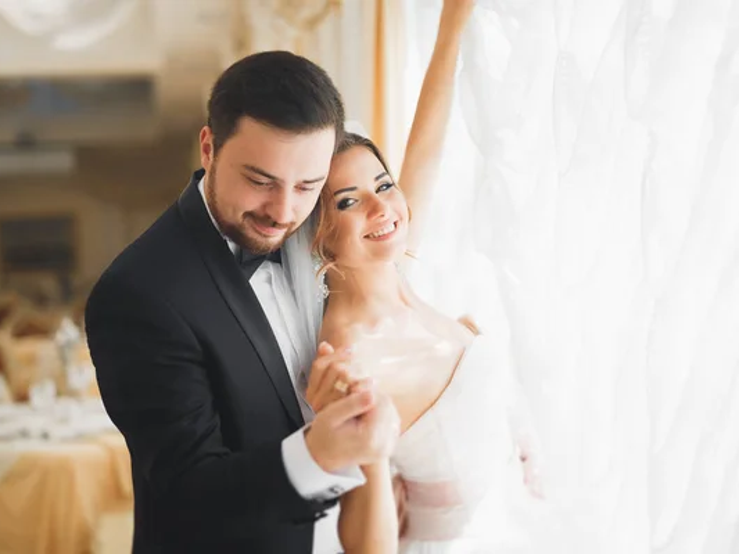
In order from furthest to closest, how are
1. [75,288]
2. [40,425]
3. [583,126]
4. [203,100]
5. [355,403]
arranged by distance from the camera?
[75,288] > [203,100] > [40,425] > [583,126] > [355,403]

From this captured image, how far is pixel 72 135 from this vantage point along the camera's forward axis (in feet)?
46.0

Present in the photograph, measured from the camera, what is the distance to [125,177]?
17.2 metres

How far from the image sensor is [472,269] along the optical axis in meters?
2.14

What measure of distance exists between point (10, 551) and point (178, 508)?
3.48 metres

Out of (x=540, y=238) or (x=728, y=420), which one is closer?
(x=728, y=420)

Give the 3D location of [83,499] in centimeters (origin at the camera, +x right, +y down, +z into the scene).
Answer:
(-133, 103, 455)

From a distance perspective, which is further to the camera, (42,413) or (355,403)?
(42,413)

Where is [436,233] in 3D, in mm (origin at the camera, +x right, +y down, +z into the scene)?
(145, -95, 2148)

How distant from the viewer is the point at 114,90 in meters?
13.2

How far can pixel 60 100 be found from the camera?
43.7 feet

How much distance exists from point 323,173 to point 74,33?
5021 mm

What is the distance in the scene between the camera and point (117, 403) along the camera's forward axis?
1496 mm

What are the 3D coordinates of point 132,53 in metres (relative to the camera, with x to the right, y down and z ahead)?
(-2.11, -1.99, 8.71)

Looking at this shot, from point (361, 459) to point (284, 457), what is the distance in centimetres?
11

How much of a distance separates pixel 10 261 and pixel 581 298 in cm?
1655

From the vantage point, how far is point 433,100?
1.86 metres

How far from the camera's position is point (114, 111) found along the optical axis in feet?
45.6

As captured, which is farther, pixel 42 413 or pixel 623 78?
pixel 42 413

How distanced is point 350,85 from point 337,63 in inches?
17.2

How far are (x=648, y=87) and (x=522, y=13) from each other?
36cm

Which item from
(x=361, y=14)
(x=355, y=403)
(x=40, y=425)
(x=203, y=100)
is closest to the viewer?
(x=355, y=403)

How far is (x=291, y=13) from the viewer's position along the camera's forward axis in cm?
466
